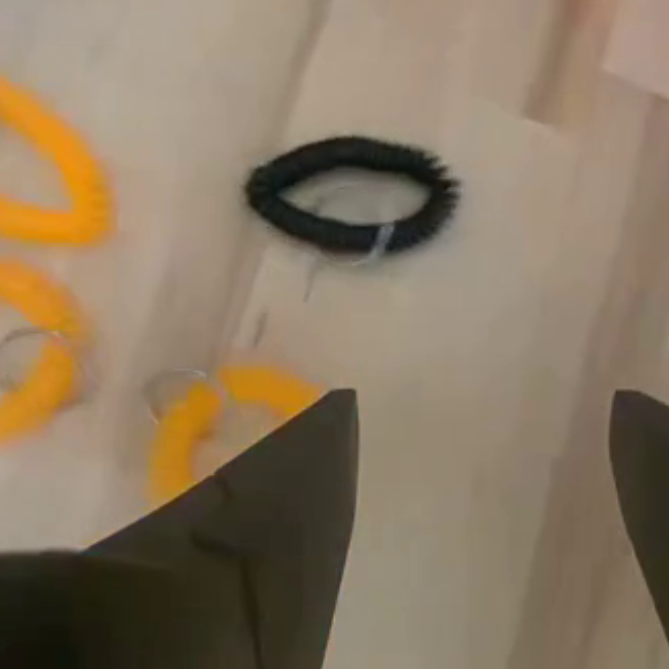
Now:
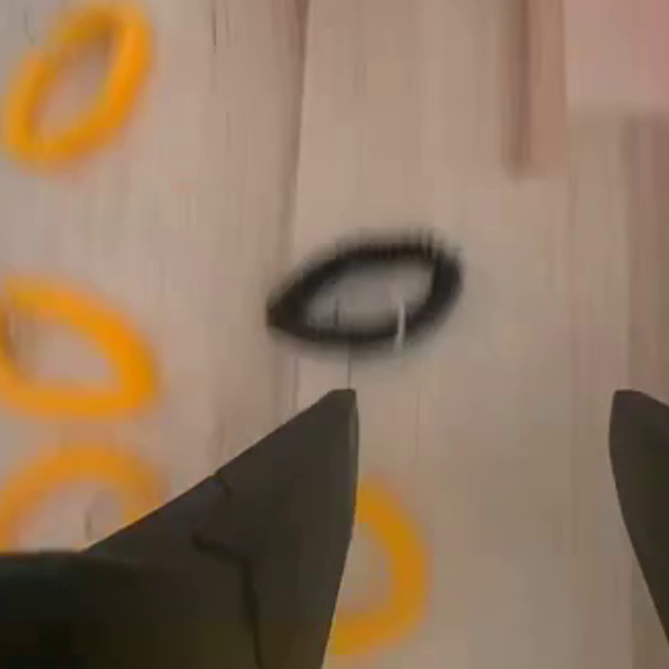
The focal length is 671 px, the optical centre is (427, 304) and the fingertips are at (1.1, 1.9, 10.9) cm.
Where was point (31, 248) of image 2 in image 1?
[0, 37]
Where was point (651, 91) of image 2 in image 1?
out of view
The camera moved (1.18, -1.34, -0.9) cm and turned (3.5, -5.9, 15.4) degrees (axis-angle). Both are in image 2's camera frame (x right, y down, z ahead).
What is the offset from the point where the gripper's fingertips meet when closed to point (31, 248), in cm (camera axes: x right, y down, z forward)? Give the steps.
Same point in image 1: (0, 37)
Lens distortion: small
Without the rotation = (0, 37) rotated by (-3.5, 5.9, -15.4) degrees = (52, 201)
Shift in y = 201 - 248 = -47 px
Pixels from centre = 201 - 304 = -103 px
Depth = (focal length * move down - pixels from centre * move ahead) / shift = (671 * (-1.34) - (-103) * (-0.9)) / (-47) = (-899.14 - 92.7) / (-47) = -991.84 / (-47) = 21.1 cm
Right of the camera ≈ -12.6 cm
Down from the camera ≈ -1.8 cm
From the fingertips = (right, down, depth) - fingertips = (-12.6, -1.8, 21.1) - (1.1, 1.9, 10.9) = (-13.7, -3.7, 10.2) cm
Would the fingertips close on that exact spot? no
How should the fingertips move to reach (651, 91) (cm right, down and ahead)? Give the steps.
Same point in image 1: out of view, so can't triangulate
Depth by eye ≈ 24.1 cm
Right of the camera = (x - centre x) * depth / focal length = (651 - 427) * 24.1 / 671 = 8.0 cm
Down from the camera = (y - centre y) * depth / focal length = (91 - 304) * 24.1 / 671 = -7.7 cm
From the fingertips = (right, down, depth) - fingertips = (8.0, -7.7, 24.1) - (1.1, 1.9, 10.9) = (6.9, -9.6, 13.2) cm
Would the fingertips close on that exact spot? no
